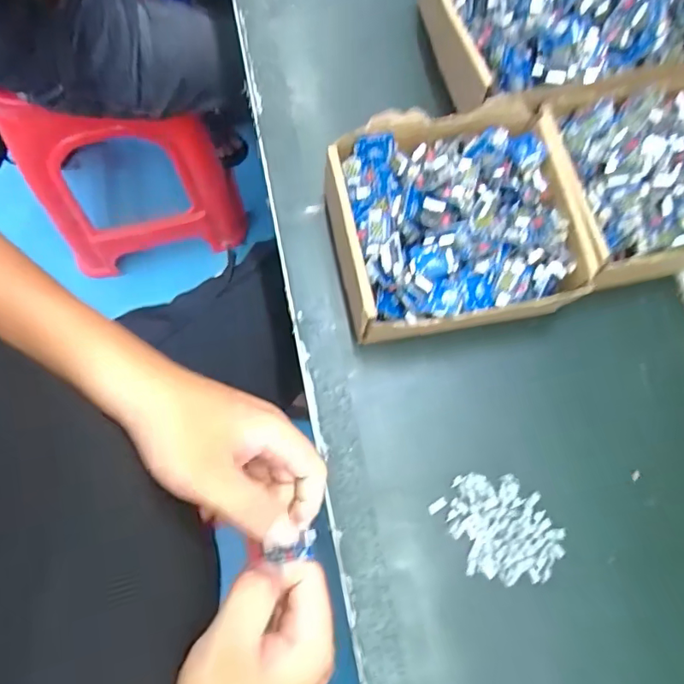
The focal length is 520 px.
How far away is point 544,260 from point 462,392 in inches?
4.42

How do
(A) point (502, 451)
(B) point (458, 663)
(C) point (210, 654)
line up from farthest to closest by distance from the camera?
(A) point (502, 451) > (B) point (458, 663) > (C) point (210, 654)

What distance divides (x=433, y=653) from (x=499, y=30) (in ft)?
1.443

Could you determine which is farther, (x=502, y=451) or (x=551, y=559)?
(x=502, y=451)

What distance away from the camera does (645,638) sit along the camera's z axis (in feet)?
1.114

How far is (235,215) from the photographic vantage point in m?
1.264

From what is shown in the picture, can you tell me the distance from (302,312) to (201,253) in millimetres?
929

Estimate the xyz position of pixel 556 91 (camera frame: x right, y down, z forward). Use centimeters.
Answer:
(15.9, -18.6, 38.5)

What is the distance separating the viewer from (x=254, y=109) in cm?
43.9

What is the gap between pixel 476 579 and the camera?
0.345 metres

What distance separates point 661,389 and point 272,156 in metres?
0.355

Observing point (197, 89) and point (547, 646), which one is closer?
point (547, 646)

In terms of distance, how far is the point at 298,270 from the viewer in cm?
40.1

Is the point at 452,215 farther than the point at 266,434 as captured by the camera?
Yes

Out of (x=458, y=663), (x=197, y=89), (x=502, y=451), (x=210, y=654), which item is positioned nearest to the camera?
(x=210, y=654)

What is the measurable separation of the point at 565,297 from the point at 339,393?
6.58 inches

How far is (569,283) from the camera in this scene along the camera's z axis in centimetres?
35.9

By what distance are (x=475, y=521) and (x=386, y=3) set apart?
462 mm

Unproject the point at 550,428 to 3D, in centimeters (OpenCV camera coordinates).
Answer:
(15.5, 6.5, 38.7)

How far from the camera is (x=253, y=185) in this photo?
1257mm

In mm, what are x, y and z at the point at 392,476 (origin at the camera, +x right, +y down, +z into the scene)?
(36, 95, 364)

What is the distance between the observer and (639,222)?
35.6cm

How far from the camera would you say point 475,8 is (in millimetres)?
409
